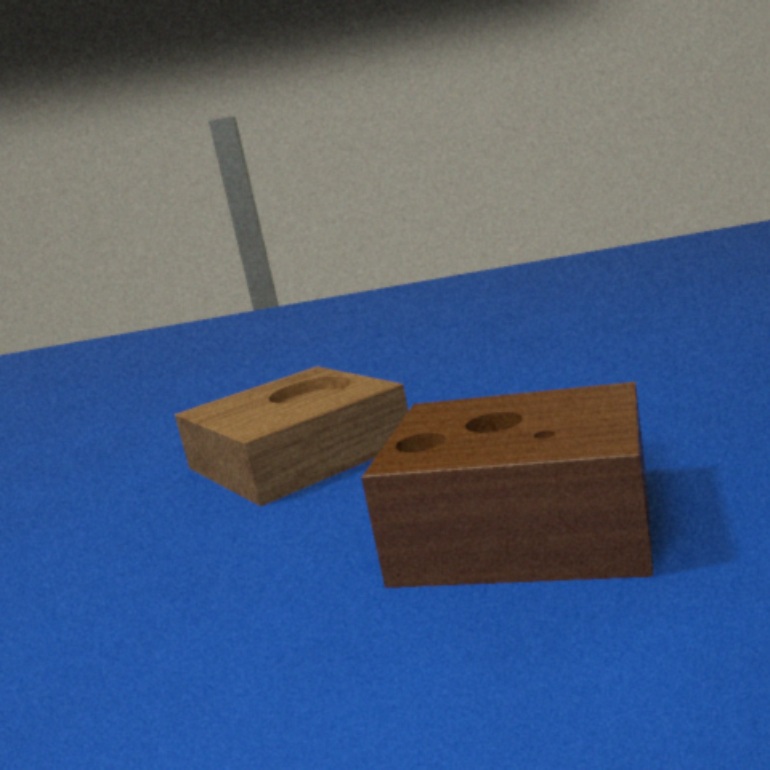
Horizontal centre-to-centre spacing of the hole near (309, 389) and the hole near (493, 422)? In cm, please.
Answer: 16.5 centimeters
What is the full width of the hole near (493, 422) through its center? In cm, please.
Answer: 2.2 centimeters
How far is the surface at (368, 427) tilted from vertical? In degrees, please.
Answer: 0°
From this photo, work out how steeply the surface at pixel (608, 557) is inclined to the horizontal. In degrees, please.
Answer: 90°
